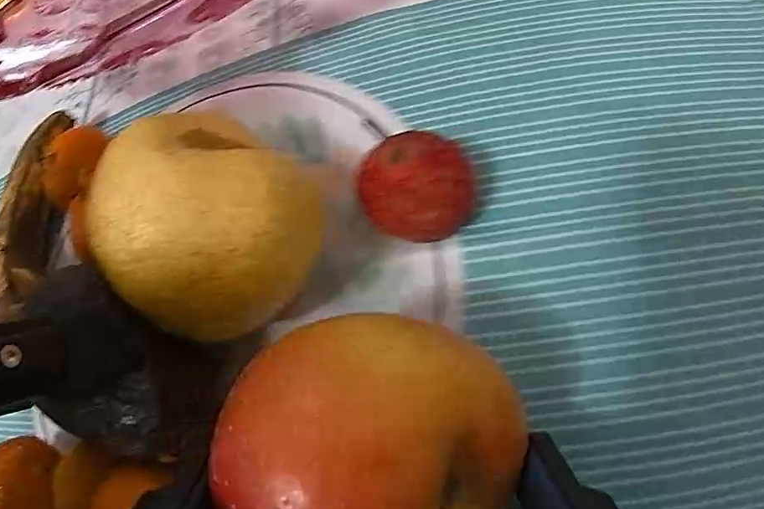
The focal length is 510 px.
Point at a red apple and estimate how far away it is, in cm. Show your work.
Pixel: (416, 183)
Edges: (356, 186), (475, 186)
Apparent size = 475 − 356 = 119 px
Physical size ≈ 3.3 cm
Distance = focal length × physical size / apparent size = 510 × 3.3 / 119 = 14.1 cm
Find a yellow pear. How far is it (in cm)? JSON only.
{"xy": [203, 222], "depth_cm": 11.5}
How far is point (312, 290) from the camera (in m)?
0.163
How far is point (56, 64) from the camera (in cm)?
14.3
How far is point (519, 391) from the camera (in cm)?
13.4
